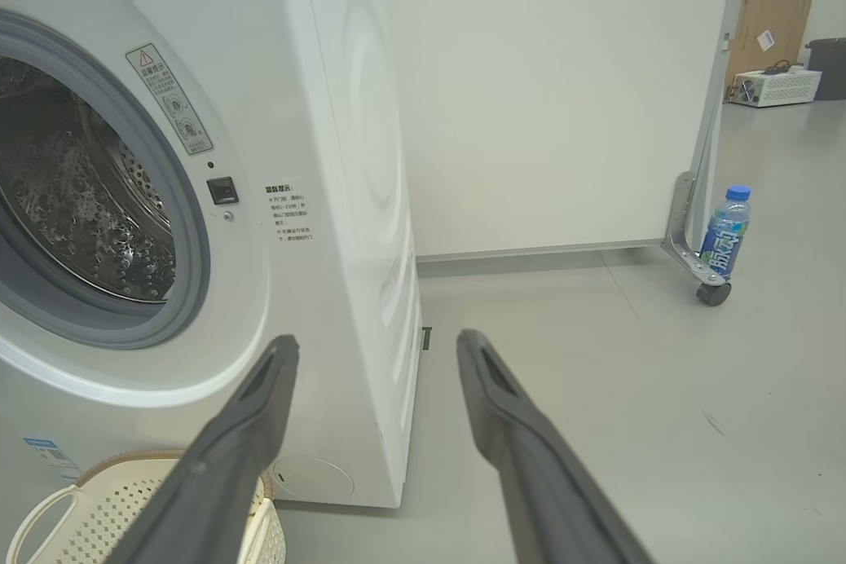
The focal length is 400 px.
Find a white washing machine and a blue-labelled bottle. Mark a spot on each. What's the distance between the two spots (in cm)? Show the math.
White washing machine: pixel (226, 188), depth ≈ 32.9 cm
Blue-labelled bottle: pixel (729, 221), depth ≈ 73.6 cm
Difference across the image ≈ 80.4 cm
Depth difference = 73.6 - 32.9 = 40.7 cm
Total distance = √(difference across the image² + depth difference²) = √(80.4² + 40.7²) = 90.1 cm
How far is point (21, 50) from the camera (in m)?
0.295
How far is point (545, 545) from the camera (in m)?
0.058
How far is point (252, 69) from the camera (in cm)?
26.1
